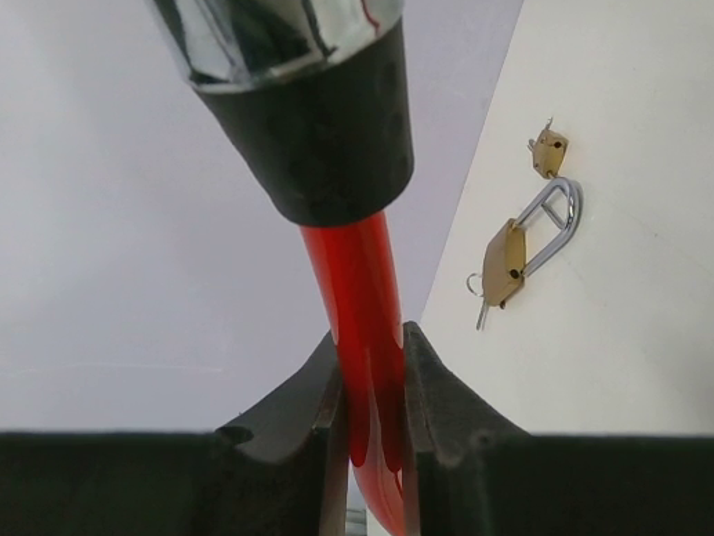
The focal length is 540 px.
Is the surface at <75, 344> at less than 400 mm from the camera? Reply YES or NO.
NO
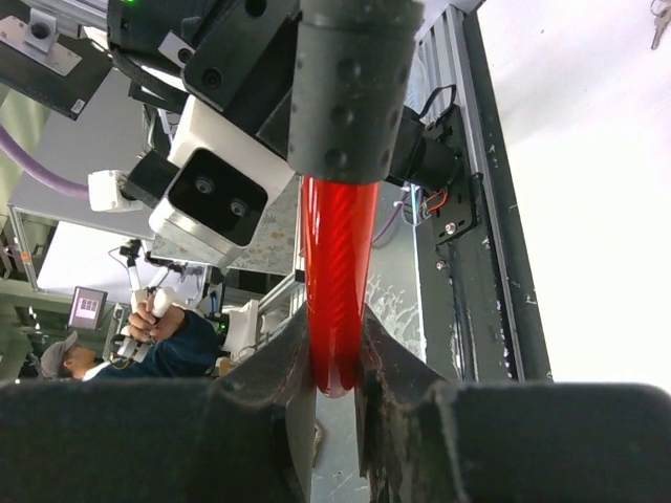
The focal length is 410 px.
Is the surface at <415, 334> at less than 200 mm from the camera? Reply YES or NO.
NO
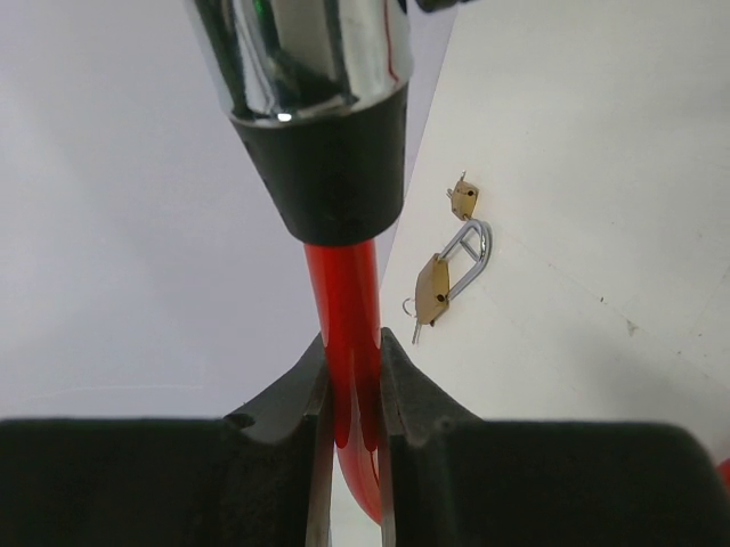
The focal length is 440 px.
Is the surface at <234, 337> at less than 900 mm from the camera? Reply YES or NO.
YES
